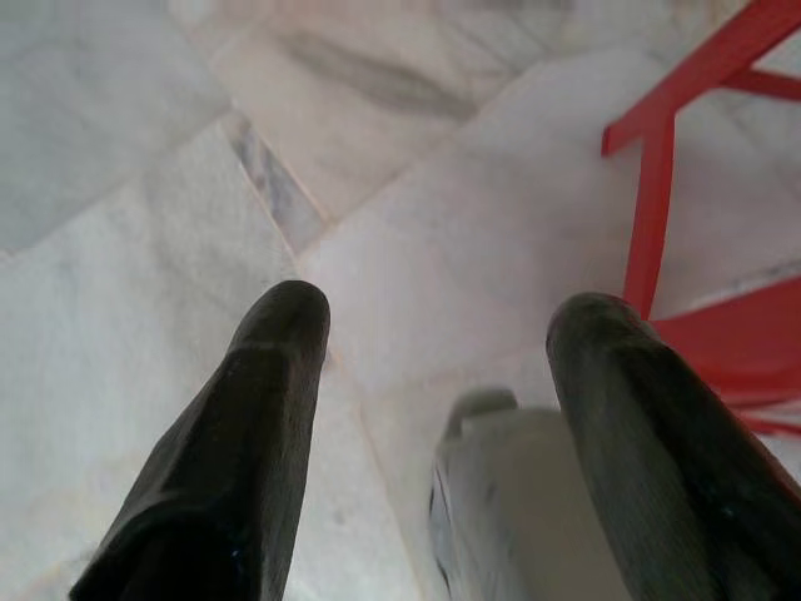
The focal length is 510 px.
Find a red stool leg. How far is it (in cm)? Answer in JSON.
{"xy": [648, 231], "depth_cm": 44.5}
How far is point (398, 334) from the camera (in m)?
0.560
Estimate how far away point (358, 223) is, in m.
0.586
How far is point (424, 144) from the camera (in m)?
0.602
